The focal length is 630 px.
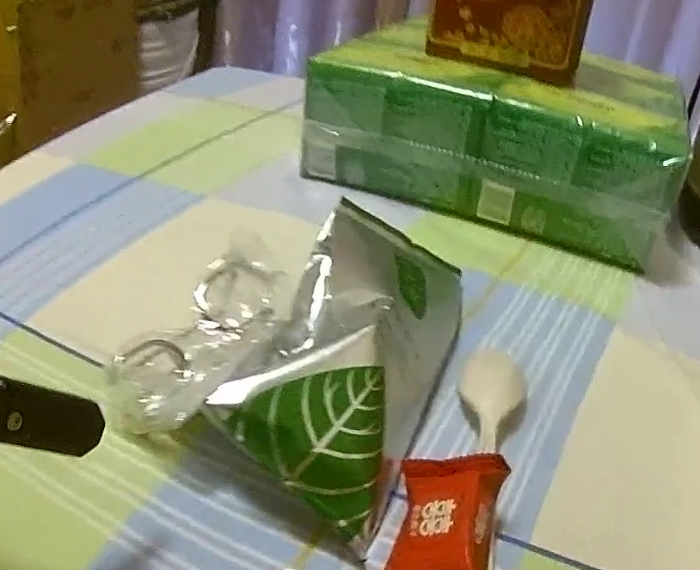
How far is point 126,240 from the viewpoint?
410 mm

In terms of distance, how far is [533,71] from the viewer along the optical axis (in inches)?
17.08

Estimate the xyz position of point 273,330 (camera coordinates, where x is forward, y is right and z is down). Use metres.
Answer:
(0.262, -0.031, 0.018)

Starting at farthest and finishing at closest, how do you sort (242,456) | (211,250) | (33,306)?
(211,250) > (33,306) > (242,456)

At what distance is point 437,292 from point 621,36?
119.4 cm

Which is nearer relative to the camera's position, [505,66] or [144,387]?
[144,387]

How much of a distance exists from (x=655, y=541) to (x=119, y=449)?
0.234m

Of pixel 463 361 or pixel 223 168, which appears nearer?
pixel 463 361

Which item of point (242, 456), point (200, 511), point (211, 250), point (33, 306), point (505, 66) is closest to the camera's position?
point (200, 511)

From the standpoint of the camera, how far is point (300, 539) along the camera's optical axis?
230mm

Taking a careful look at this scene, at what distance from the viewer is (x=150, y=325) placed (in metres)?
0.337

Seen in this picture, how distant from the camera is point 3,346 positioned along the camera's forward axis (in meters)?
0.320

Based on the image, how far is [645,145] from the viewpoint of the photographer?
36.8 cm

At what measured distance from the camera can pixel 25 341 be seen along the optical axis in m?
0.323

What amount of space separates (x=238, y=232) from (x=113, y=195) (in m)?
0.118

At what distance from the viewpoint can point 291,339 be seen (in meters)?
0.257

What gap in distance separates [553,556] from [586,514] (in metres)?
0.028

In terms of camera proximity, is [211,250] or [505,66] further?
[505,66]

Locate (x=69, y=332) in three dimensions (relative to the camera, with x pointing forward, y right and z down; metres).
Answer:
(0.330, -0.153, 0.019)

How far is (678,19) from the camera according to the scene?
116.1 cm

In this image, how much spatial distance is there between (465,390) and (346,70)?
0.250 m

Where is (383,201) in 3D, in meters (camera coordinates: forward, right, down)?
(0.464, 0.023, -0.061)

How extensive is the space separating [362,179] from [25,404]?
0.336m
